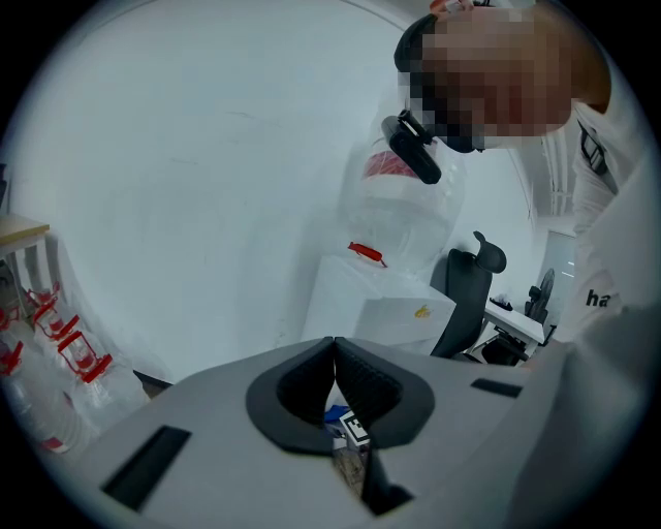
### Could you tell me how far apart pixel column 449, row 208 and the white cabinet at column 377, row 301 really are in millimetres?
245

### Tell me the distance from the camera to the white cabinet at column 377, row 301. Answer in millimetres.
223

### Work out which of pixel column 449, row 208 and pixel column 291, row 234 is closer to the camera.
pixel column 449, row 208

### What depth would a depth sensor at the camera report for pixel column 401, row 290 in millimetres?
269

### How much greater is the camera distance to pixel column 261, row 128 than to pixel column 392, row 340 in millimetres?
55

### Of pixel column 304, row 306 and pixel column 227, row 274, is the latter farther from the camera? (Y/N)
N

